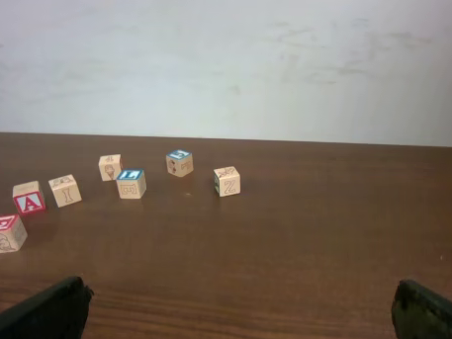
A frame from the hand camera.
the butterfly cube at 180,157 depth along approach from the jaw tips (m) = 0.387
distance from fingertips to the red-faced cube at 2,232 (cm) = 35.8
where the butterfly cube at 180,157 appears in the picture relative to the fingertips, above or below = above
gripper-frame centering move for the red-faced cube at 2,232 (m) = 0.257 to the left and 0.127 down
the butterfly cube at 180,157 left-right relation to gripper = left
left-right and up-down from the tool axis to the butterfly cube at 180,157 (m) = 0.092 to the left and 0.106 down
